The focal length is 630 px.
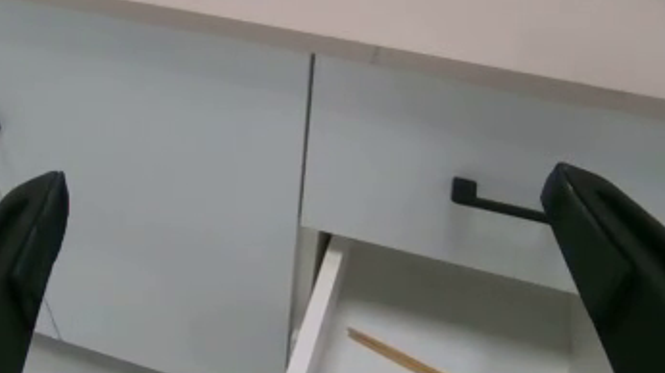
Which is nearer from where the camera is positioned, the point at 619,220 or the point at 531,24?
the point at 619,220

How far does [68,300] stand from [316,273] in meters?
0.404

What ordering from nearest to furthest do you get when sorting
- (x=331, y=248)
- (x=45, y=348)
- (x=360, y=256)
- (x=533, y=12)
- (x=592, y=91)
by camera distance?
1. (x=592, y=91)
2. (x=533, y=12)
3. (x=331, y=248)
4. (x=360, y=256)
5. (x=45, y=348)

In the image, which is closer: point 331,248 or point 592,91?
point 592,91

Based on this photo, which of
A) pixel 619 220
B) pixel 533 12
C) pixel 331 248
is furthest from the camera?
pixel 331 248

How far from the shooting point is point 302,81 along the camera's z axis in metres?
0.538

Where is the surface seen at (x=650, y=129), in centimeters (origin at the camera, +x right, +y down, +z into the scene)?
(23.7, -4.1, 50.4)

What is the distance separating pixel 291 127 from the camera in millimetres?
574

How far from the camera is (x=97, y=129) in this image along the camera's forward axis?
630mm

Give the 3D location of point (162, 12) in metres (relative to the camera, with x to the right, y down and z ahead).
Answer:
(-0.139, -0.140, 0.505)

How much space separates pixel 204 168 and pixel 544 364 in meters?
0.474

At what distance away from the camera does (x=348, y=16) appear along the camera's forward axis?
0.511 metres

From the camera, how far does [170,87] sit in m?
0.572

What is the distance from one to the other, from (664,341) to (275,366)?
31.61 inches

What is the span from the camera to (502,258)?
62.9 centimetres

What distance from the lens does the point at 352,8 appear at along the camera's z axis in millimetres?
522

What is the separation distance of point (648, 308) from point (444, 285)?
75.0cm

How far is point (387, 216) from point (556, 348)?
0.326 m

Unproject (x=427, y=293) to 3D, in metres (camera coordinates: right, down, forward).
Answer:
(0.120, 0.140, 0.826)

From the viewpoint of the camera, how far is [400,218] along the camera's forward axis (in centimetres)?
62.3

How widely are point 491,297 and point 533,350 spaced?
8.5 centimetres

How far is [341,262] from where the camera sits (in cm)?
69.1

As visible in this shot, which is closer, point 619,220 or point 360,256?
point 619,220
